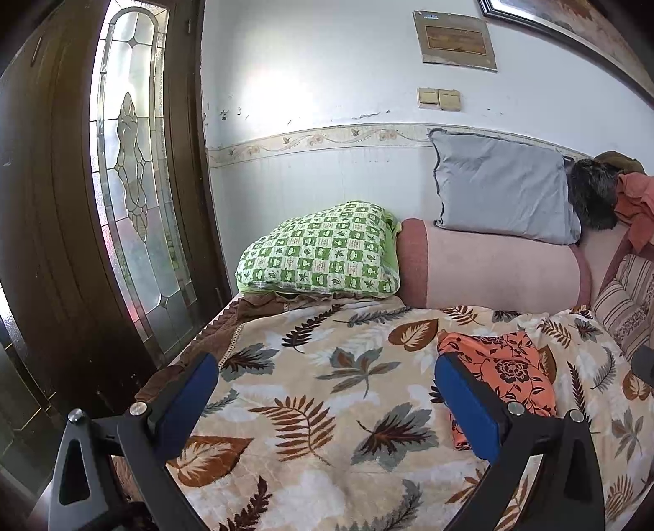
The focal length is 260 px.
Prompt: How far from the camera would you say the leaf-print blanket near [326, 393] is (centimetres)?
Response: 47.4 cm.

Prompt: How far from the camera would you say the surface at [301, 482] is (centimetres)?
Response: 28.3 cm.

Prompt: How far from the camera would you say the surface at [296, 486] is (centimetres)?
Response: 27.8 cm.

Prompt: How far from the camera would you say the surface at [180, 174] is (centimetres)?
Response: 95.5 cm.

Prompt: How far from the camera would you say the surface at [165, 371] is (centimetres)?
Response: 49.1 cm.

